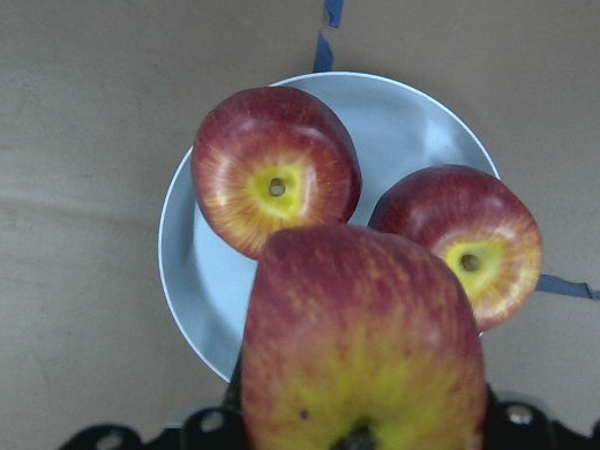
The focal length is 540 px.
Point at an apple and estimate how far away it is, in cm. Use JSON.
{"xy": [362, 351], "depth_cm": 11.0}
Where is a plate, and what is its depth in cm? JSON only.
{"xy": [402, 129], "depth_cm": 28.5}
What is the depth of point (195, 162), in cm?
22.5
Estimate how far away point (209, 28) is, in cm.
27.9
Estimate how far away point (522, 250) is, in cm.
22.8
